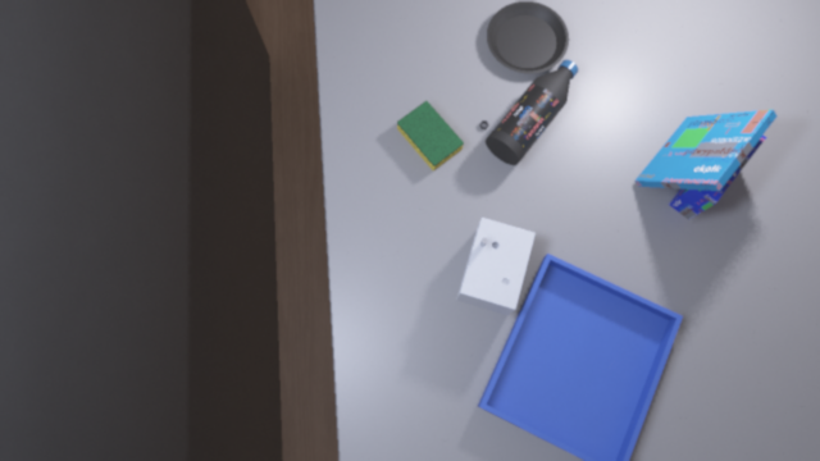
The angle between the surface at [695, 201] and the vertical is 0°.
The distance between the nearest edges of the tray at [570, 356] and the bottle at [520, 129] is 14.2 cm.
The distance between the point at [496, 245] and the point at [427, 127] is 21.7 cm.
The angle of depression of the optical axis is 75°.
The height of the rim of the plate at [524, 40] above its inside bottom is 1.3 cm.
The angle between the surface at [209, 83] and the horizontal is 90°.
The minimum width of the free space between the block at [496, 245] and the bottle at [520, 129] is 10.9 cm.
